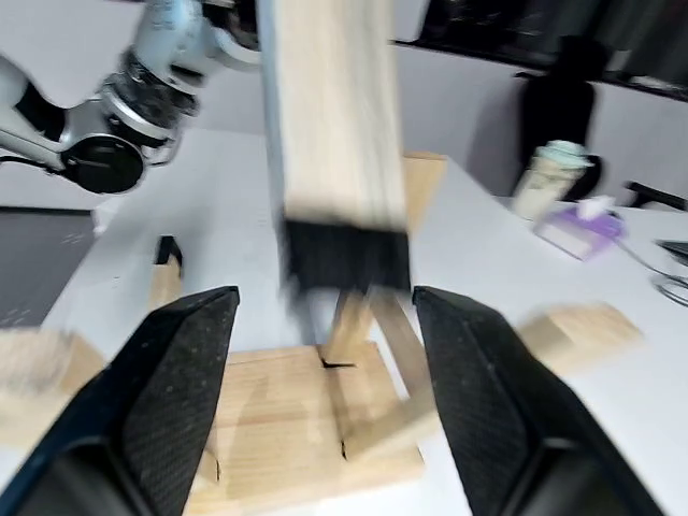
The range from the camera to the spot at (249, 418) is 10.5 inches.
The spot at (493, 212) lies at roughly 27.5 inches from the camera.
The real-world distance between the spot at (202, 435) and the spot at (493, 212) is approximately 29.1 inches.
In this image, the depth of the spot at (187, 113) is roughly 12.3 inches.
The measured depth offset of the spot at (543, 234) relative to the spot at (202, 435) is 22.0 inches.
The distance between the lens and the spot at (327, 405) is 11.2 inches.
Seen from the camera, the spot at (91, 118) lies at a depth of 10.7 inches.
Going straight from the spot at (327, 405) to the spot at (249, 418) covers 2.6 inches.
